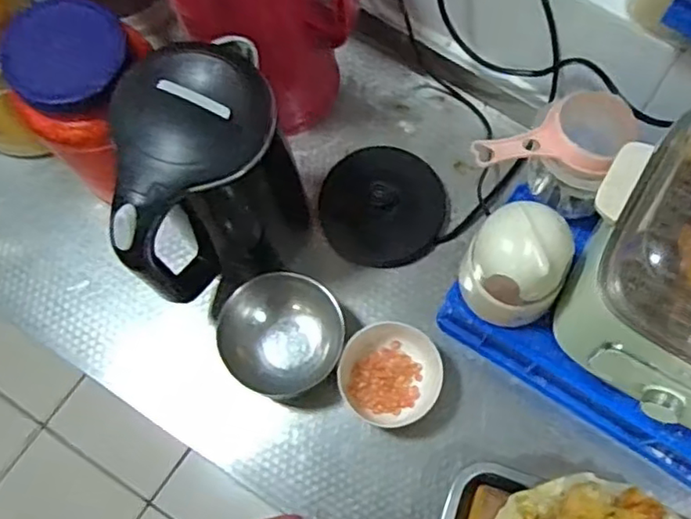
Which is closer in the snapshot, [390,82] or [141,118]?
[141,118]

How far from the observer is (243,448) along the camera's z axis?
714 millimetres

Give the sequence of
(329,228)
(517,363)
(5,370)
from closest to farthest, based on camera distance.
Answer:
(517,363), (329,228), (5,370)

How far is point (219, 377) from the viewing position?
0.773m

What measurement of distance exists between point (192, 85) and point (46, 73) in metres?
0.159

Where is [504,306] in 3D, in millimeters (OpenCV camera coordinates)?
(153, 46, 588)

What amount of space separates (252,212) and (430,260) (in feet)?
0.704

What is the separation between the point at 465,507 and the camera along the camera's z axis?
614 millimetres

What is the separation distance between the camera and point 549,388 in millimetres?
655

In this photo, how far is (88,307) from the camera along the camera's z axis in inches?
29.37

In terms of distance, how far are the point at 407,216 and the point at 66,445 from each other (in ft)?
4.000

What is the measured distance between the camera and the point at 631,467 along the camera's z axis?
62.5 centimetres

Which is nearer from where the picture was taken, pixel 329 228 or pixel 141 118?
pixel 141 118

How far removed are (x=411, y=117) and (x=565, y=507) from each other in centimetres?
49.7

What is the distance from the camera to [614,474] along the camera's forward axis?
635 millimetres

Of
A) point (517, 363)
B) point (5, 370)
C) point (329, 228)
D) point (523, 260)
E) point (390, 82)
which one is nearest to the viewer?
point (523, 260)

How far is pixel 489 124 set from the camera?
78.2 centimetres

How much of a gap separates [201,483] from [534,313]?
3.864ft

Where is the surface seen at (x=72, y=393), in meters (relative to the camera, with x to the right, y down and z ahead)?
(-0.651, 0.327, 1.544)

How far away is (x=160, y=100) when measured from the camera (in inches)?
21.41

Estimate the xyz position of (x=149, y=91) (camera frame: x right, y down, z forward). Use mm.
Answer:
(-156, -133, 544)

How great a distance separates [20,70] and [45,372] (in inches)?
44.81

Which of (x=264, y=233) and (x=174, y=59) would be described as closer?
(x=174, y=59)
